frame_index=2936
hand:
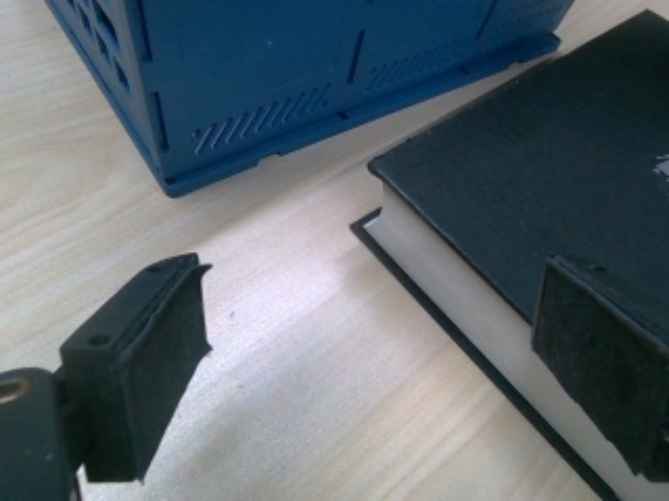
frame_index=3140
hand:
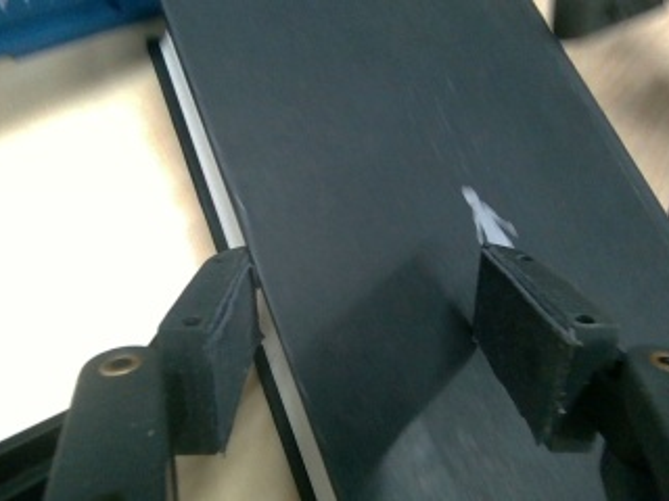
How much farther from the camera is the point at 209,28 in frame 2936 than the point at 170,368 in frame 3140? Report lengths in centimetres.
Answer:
6.4 cm
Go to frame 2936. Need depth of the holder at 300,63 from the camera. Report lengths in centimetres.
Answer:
About 16.4 cm
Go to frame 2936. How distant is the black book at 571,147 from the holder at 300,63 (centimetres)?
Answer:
About 10.7 cm
